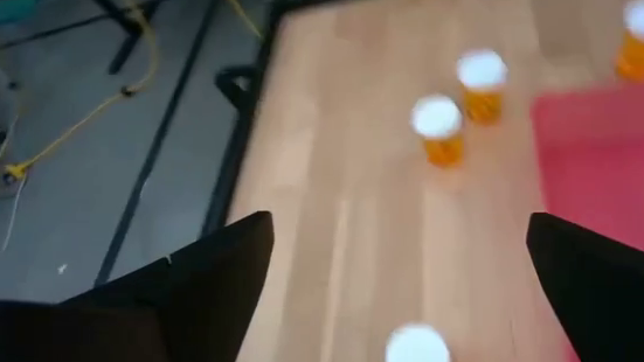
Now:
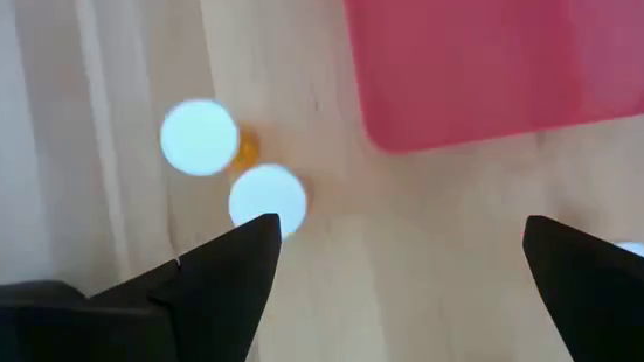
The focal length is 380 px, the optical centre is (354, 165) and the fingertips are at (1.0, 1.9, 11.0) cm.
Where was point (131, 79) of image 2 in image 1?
[361, 292]
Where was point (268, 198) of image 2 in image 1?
out of view
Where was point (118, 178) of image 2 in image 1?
out of view
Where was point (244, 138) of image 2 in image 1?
out of view
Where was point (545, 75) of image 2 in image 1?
out of view
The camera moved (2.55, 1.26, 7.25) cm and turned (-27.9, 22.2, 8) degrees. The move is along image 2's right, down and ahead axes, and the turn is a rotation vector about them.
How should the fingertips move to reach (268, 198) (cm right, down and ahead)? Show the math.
In image 1: out of view, so can't triangulate
Estimated depth ≈ 21.6 cm
Right of the camera = (x − centre x) × depth ÷ focal length = (268 − 354) × 21.6 ÷ 380 = -4.9 cm
Down from the camera = (y − centre y) × depth ÷ focal length = (198 − 165) × 21.6 ÷ 380 = 1.9 cm
From the fingertips = (right, down, depth) − fingertips = (-4.9, 1.9, 21.6) − (1.0, 1.9, 11.0) = (-5.9, 0.0, 10.6) cm
Between the fingers? no
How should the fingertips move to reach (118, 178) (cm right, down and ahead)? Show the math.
In image 1: out of view, so can't triangulate
Estimated depth ≈ 28.2 cm
Right of the camera ≈ -17.8 cm
Down from the camera ≈ 0.9 cm
From the fingertips = (right, down, depth) − fingertips = (-17.8, 0.9, 28.2) − (1.0, 1.9, 11.0) = (-18.8, -1.0, 17.2) cm
Between the fingers? no
